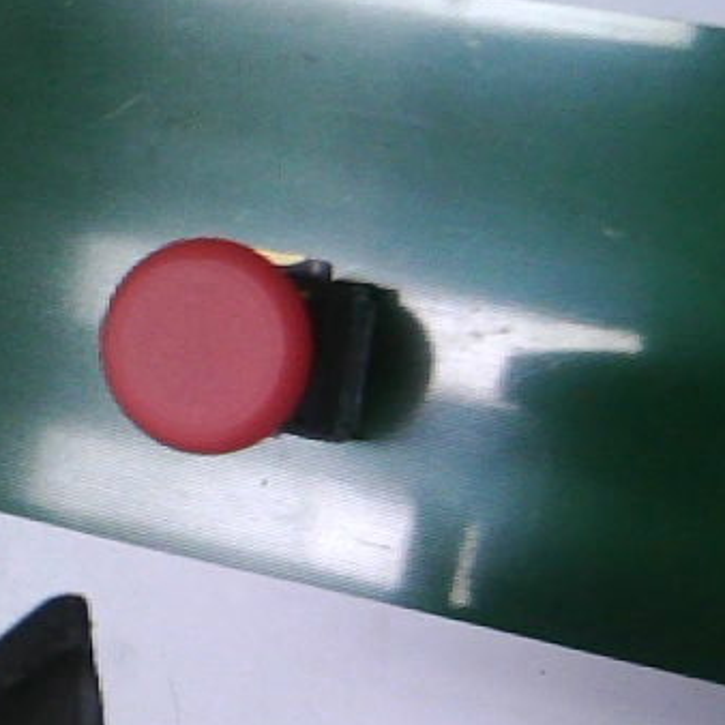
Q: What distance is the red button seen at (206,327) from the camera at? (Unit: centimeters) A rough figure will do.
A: about 18 centimeters
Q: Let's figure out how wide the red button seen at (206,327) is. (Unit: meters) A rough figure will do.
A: about 0.04 meters
